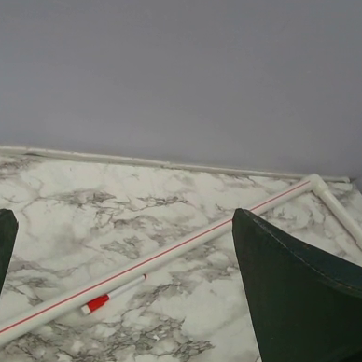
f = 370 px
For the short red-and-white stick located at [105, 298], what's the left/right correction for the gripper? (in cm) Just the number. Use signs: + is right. -4.2
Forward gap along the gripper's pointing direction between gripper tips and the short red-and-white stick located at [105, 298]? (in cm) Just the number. 10.9
